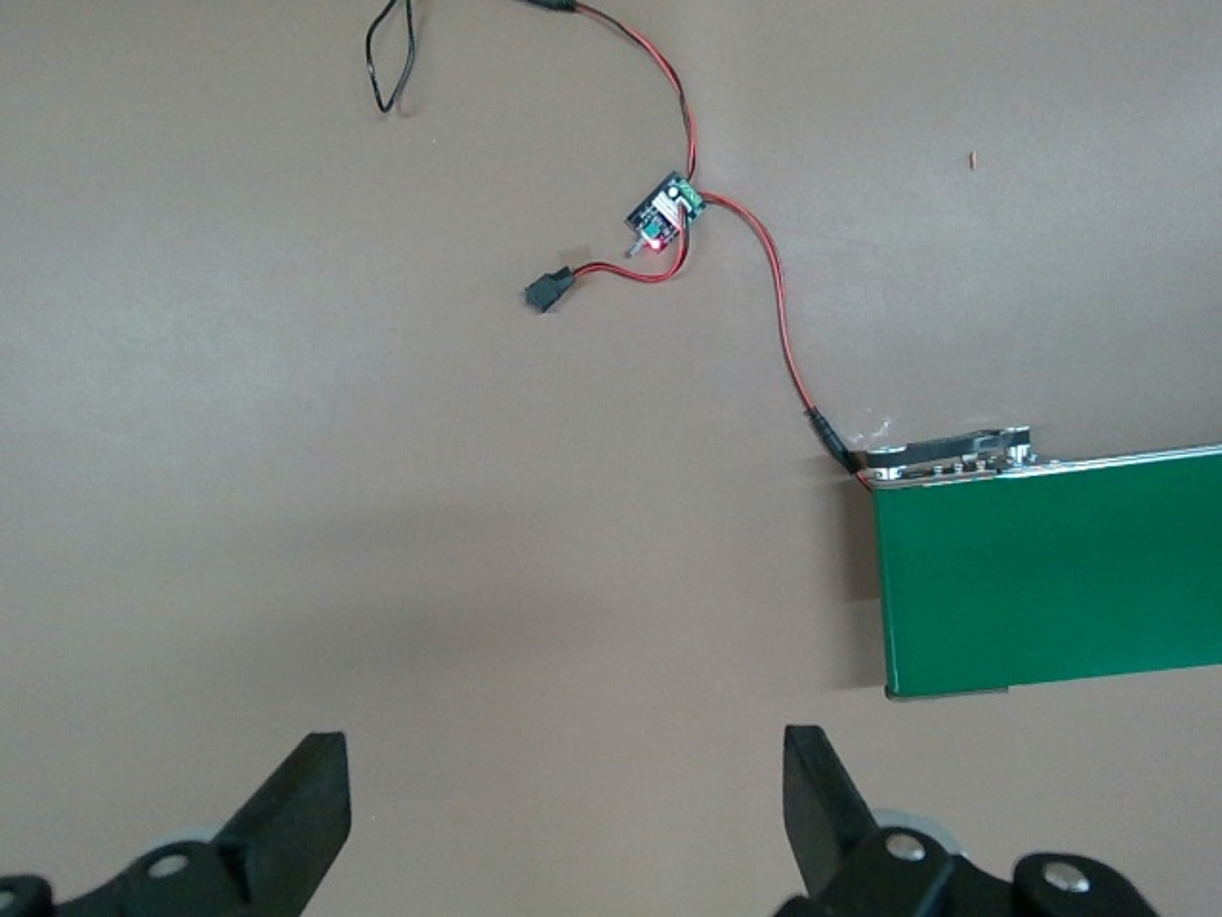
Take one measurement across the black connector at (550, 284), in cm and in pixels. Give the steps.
Actual size ≈ 3.9 cm
Opposite edges: (530, 305), (568, 267)
Size in pixels = sqrt((568 - 530)^2 + (305 - 267)^2) = 54 px
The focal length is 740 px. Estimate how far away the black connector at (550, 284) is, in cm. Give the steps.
Distance from the camera = focal length * actual size / size in pixels = 740 * 3.9 / 54 = 53.4 cm
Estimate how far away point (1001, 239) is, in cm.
53.9
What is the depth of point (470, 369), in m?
0.568
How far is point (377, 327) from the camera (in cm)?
56.7
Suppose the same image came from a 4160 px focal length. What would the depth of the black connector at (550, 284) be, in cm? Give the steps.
Distance from the camera = focal length * actual size / size in pixels = 4160 * 3.9 / 54 = 300.4 cm
